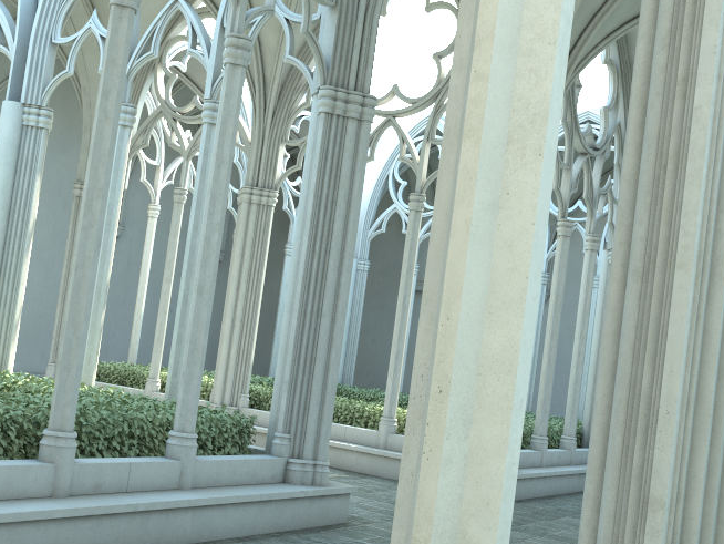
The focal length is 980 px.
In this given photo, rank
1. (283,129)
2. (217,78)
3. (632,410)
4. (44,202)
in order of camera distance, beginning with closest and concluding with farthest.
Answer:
(632,410)
(217,78)
(283,129)
(44,202)

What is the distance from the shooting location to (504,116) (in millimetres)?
1591

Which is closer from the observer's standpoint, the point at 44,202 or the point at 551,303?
the point at 551,303

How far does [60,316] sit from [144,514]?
11.2m

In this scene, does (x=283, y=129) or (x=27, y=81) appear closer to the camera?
(x=27, y=81)

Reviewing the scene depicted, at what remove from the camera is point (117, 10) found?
700 centimetres

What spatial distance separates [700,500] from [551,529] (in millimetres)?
8390

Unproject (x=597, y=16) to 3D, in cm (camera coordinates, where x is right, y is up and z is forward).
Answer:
(314, 341, 1325)

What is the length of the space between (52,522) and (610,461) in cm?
442

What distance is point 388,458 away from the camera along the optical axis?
44.4 feet

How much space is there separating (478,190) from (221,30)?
9.35 m

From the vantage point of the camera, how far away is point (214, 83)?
10.4 meters

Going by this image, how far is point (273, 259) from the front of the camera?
29.6 meters

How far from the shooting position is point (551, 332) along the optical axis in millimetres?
14646

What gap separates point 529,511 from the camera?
11990mm

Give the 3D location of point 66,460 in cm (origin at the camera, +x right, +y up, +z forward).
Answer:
(-203, -130, 671)

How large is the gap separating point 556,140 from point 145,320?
2428 centimetres

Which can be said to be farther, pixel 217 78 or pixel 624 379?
pixel 217 78

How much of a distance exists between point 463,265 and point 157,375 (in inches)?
607

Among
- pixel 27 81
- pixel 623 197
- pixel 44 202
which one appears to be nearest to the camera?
pixel 623 197

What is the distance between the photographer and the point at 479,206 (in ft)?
5.14

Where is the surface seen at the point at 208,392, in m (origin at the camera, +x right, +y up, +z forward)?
(-2.55, -2.01, 16.24)

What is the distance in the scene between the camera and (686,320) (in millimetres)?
2748
